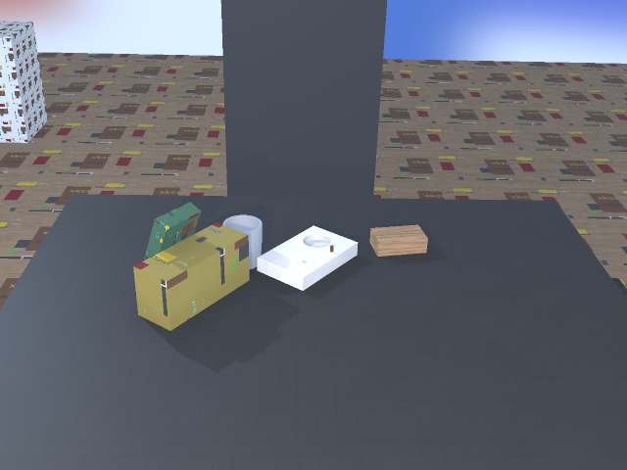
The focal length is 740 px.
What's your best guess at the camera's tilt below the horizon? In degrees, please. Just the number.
28

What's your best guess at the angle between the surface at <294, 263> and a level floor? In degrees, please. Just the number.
0

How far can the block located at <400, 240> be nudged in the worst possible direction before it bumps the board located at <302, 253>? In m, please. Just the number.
0.026

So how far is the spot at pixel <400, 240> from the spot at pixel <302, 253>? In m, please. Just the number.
0.135

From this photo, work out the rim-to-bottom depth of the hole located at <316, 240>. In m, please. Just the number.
0.009

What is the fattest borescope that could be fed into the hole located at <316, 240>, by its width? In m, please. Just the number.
0.037

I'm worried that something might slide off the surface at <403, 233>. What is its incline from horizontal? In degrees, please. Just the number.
0

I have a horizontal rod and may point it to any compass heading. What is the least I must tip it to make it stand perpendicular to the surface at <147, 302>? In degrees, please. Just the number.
0

